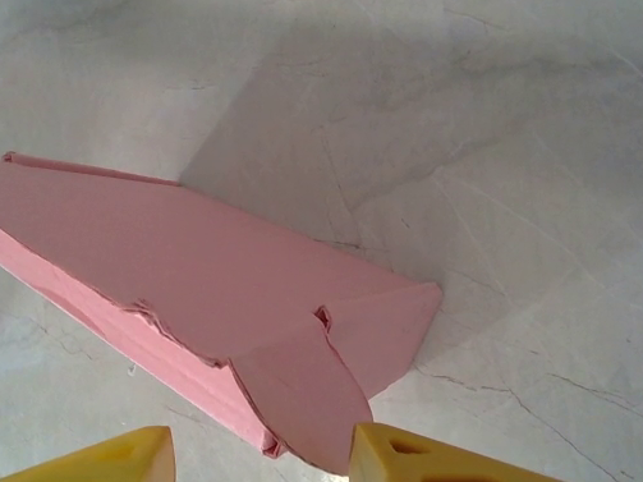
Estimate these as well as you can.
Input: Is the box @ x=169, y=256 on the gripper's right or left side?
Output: left
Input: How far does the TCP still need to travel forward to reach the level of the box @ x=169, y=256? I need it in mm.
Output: around 60 mm
